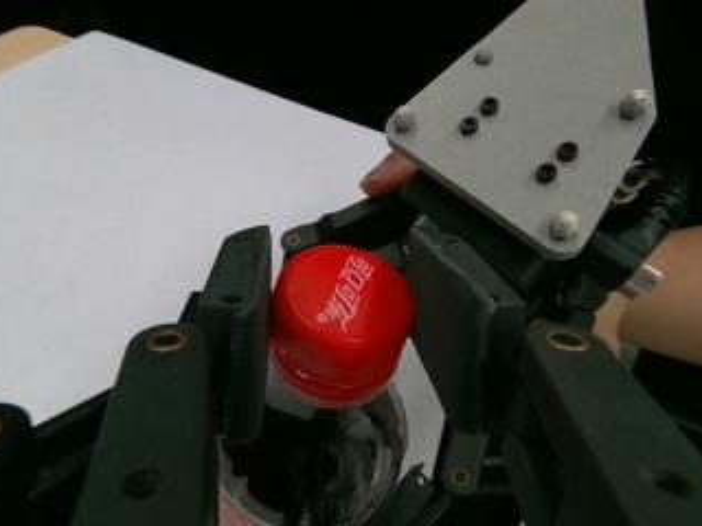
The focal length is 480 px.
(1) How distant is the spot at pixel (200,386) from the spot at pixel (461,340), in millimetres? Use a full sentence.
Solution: The straight-line distance between the spot at pixel (461,340) and the spot at pixel (200,386) is 47 millimetres.
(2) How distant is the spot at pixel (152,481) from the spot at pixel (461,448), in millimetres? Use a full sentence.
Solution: The straight-line distance between the spot at pixel (461,448) and the spot at pixel (152,481) is 115 millimetres.
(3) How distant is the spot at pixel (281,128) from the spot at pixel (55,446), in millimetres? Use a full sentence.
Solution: The straight-line distance between the spot at pixel (55,446) and the spot at pixel (281,128) is 450 millimetres.
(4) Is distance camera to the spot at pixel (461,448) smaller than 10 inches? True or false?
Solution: True
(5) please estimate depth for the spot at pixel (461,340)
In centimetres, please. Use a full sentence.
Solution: From the viewpoint of this photo, the spot at pixel (461,340) is 8.6 centimetres away.
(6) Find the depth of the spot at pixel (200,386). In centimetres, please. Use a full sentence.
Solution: Relative to the camera, the spot at pixel (200,386) sits at a depth of 6.2 centimetres.
